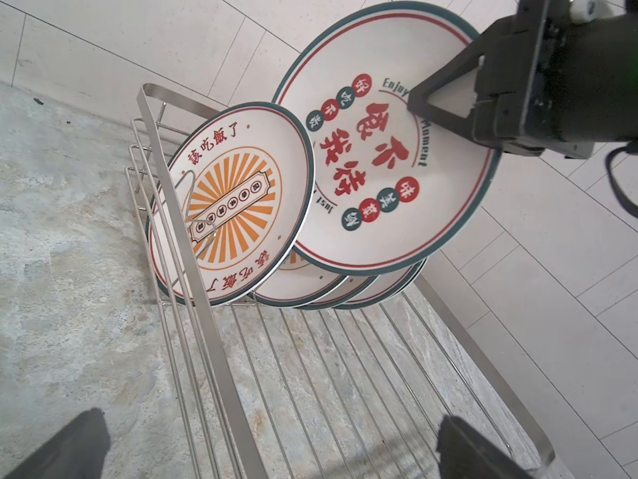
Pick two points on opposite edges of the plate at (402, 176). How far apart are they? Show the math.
Real span ~ 19.7 cm
Edge pixels: (367, 8), (408, 266)
Span in the image = sqrt((408 - 367)**2 + (266 - 8)**2) = 261 px
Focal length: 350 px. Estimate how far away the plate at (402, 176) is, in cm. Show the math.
Depth = focal length * real span / span in the image = 350 * 19.7 / 261 = 26.4 cm
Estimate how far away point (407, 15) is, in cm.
26.8
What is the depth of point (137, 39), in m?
0.465
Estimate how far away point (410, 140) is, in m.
0.273
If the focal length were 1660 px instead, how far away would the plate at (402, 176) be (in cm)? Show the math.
Depth = focal length * real span / span in the image = 1660 * 19.7 / 261 = 125.3 cm
